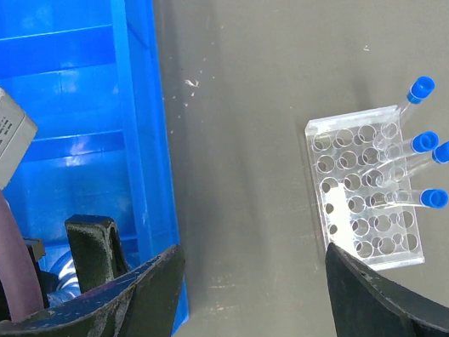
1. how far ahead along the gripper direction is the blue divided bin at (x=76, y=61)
21.5 centimetres
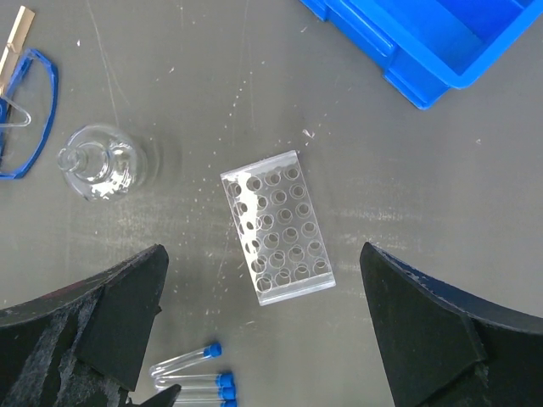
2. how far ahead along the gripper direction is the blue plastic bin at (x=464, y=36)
24.8 centimetres
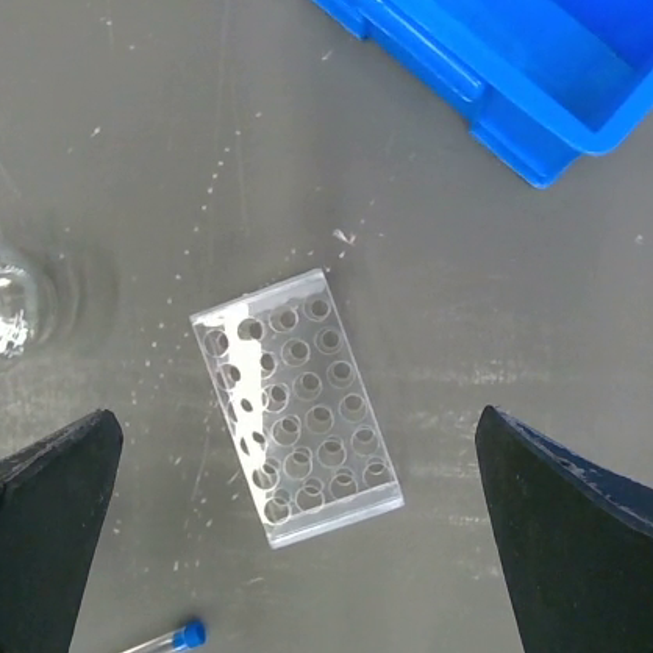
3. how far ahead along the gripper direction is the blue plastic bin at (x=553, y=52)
26.3 centimetres
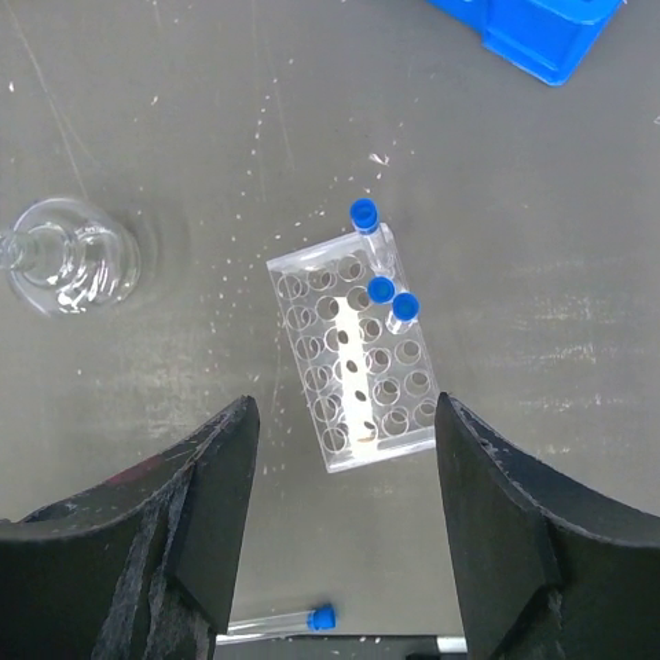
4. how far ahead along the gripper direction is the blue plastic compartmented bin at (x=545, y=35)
22.2 centimetres
